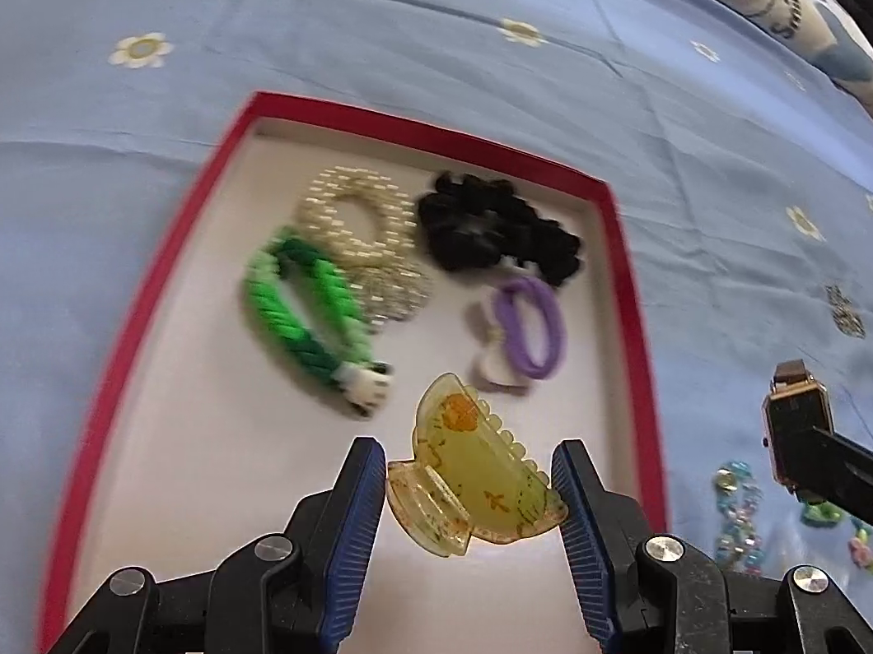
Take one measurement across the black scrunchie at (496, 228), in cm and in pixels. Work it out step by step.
Real size ≈ 8.6 cm
Opposite edges: (414, 218), (580, 240)
Size in the image = √((580 - 414)² + (240 - 218)²) = 167 px
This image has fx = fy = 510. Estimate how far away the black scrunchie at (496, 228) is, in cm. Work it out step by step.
Depth = focal length × real size / size in the image = 510 × 8.6 / 167 = 26.3 cm
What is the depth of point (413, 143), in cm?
27.4
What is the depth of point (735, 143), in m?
0.45
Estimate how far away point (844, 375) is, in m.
0.33
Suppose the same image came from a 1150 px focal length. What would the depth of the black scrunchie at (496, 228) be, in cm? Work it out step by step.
Depth = focal length × real size / size in the image = 1150 × 8.6 / 167 = 59.2 cm
